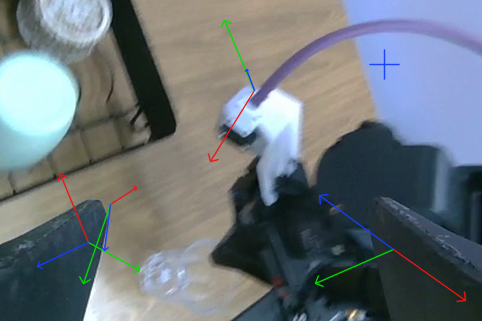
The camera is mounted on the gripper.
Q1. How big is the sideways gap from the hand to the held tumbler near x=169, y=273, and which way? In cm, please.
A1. left: 6.8 cm

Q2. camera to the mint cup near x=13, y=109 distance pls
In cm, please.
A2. 27.4 cm

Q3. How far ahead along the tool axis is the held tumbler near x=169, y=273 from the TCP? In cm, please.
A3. 12.0 cm

